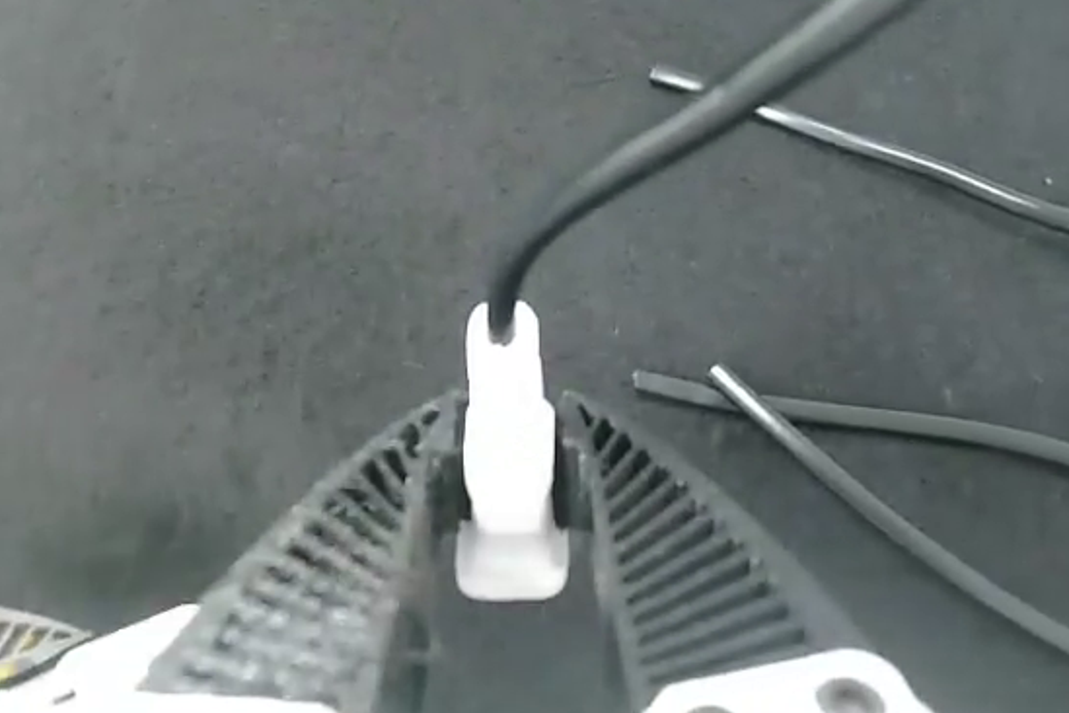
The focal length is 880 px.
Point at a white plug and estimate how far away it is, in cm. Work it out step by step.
Pixel: (509, 445)
Opposite edges: (464, 450), (555, 450)
Size in pixels = 555 - 464 = 91 px
Real size ≈ 1.3 cm
Depth = focal length × real size / size in pixels = 880 × 1.3 / 91 = 12.6 cm
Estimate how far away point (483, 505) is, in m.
0.121
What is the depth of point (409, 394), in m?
0.209
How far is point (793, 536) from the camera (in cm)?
18.5
